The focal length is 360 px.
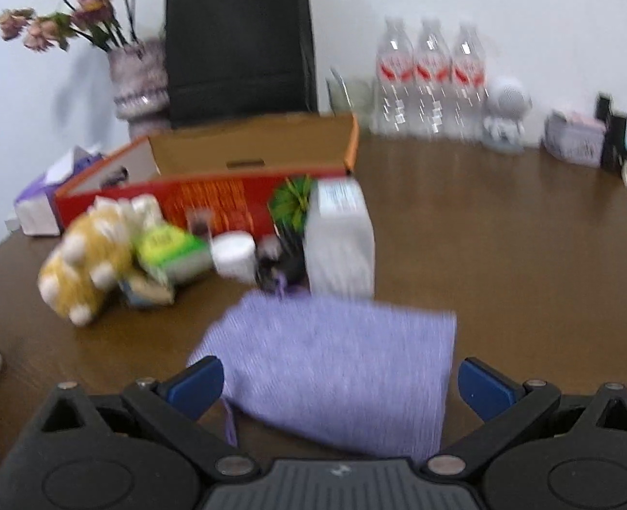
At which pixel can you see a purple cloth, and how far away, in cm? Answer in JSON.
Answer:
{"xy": [341, 371], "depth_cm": 18.1}

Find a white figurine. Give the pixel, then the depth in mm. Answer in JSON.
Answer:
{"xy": [506, 115], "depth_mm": 528}

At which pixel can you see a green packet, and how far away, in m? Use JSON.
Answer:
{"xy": [172, 250], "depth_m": 0.262}

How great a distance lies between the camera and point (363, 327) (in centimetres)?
20.4

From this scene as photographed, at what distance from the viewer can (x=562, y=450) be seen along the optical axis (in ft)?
0.156

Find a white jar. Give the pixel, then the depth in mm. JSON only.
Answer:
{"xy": [235, 255], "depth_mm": 289}

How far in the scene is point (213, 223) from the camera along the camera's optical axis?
31.8cm

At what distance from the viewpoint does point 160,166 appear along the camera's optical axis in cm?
53.6

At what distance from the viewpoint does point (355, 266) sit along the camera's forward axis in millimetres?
229

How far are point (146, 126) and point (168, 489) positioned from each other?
2.340 ft

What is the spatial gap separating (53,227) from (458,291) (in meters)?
0.497

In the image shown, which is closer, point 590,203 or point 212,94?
point 590,203

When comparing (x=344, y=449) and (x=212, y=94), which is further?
(x=212, y=94)

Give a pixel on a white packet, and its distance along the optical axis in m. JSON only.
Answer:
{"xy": [341, 240], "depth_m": 0.226}

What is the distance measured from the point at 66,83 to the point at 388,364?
3.306ft

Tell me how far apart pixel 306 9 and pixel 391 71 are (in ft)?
0.593

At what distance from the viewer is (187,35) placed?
51.1cm

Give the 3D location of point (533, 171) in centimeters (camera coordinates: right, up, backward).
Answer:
(33.2, 13.3, -46.5)

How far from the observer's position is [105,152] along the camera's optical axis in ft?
2.590

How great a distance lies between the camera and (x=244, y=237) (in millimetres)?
309

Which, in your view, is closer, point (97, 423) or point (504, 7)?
point (97, 423)

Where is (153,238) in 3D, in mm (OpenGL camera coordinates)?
(-131, 15, -274)
